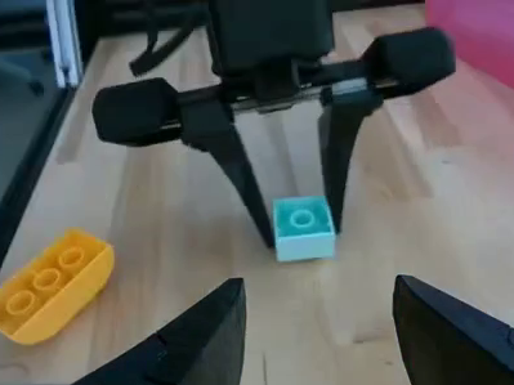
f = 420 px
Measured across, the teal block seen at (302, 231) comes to 3.2 centimeters.
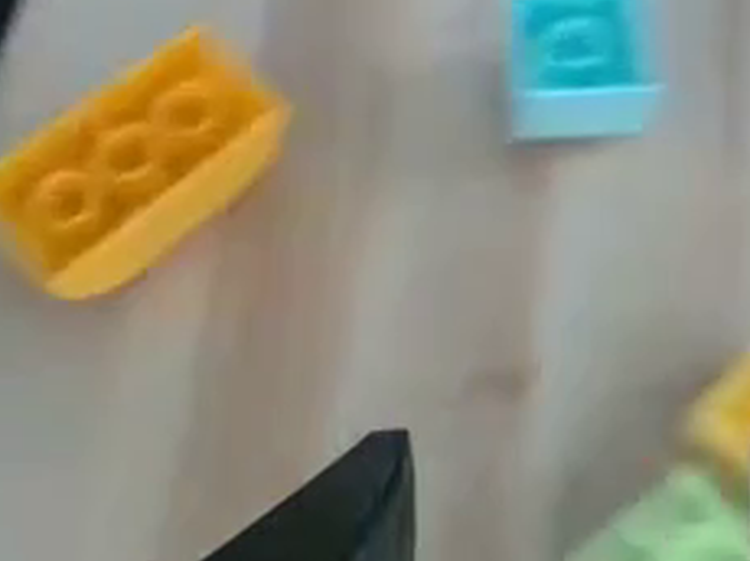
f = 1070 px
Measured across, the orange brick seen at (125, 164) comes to 3.6 centimeters.
